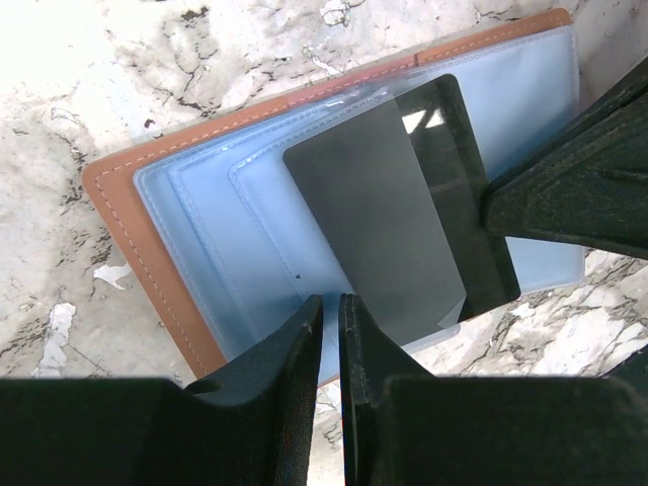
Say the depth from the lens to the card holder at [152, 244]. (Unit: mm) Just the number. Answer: 129
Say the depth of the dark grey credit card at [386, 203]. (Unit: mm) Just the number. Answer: 138
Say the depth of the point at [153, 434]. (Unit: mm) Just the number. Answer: 32
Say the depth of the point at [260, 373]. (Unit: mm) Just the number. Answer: 81
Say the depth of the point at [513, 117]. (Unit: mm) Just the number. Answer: 144
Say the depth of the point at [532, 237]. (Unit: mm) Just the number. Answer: 134
